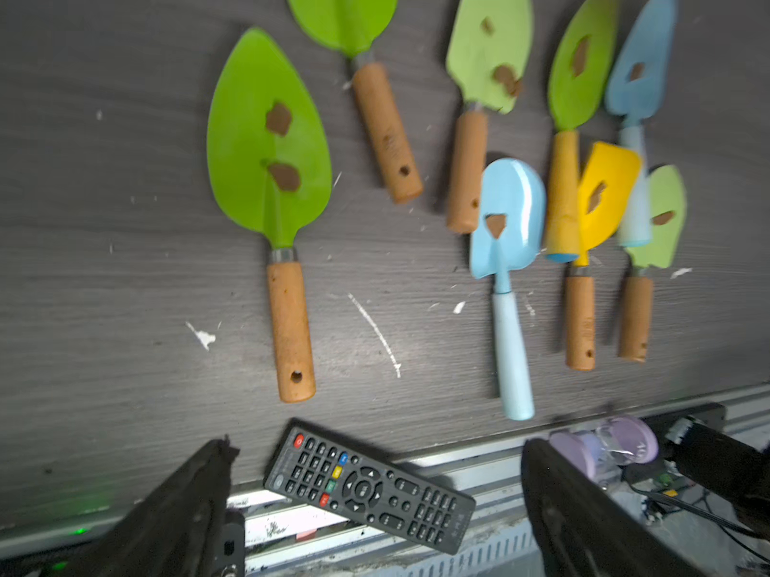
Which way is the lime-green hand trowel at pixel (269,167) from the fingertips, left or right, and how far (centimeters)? For the lime-green hand trowel at pixel (269,167): 6.0 cm to the left.
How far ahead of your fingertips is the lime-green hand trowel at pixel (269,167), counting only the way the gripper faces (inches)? Close to 5.4 in.
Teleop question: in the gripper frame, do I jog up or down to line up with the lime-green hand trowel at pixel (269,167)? To aim directly at the lime-green hand trowel at pixel (269,167), the end effector must shift, in its own frame, up.
